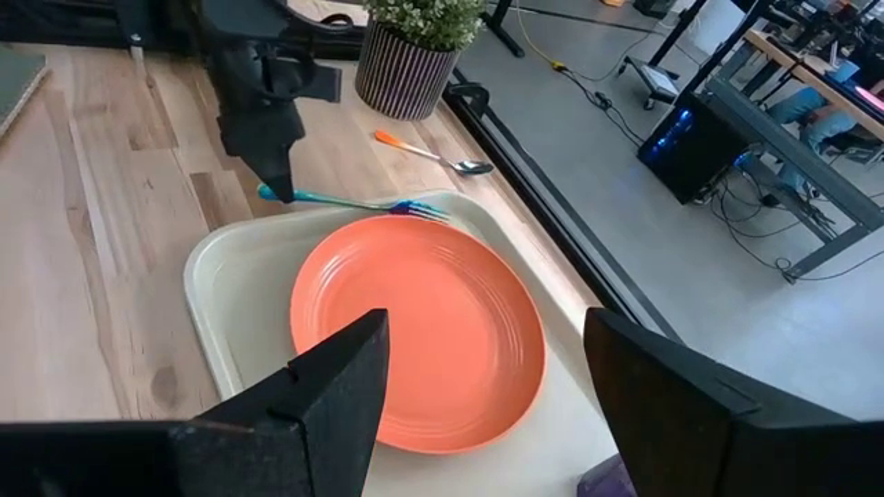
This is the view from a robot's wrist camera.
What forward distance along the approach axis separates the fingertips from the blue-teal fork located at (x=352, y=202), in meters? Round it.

0.41 metres

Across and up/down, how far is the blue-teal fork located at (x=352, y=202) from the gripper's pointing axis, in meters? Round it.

0.12 metres left; 0.08 metres down

